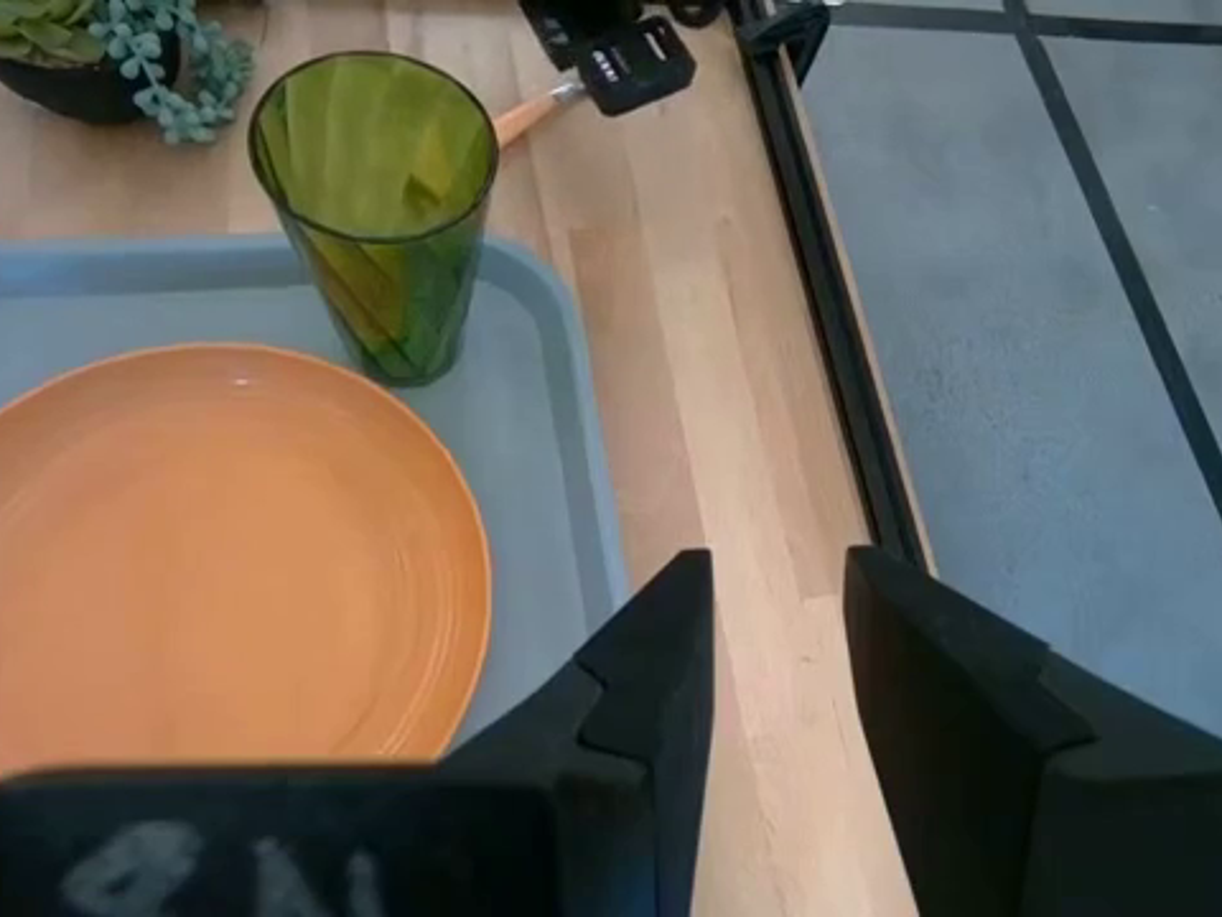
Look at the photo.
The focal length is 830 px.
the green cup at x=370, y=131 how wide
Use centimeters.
9.0 cm
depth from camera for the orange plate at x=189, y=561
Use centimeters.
38.3 cm
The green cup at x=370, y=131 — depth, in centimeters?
34.8 cm
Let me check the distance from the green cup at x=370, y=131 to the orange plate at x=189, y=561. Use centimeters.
21.4 cm
